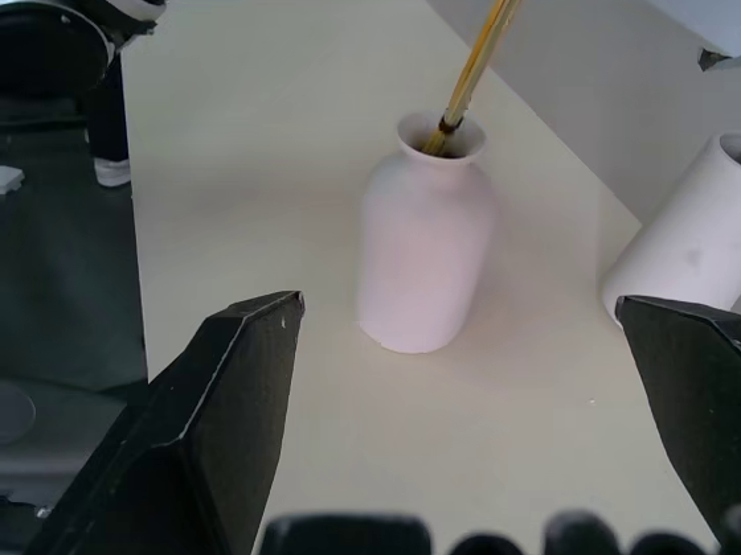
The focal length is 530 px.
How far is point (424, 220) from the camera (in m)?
0.260
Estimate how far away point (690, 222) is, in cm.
30.5
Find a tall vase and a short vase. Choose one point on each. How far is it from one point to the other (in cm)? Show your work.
Tall vase: pixel (700, 231), depth ≈ 30.1 cm
Short vase: pixel (421, 259), depth ≈ 27.4 cm
Gap in the image plane ≈ 16.2 cm
Depth gap = 30.1 − 27.4 = 2.7 cm
Straight-line distance = √(gap in the image plane² + depth gap²) = √(16.2² + 2.7²) = 16.4 cm
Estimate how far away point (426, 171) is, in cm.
25.1
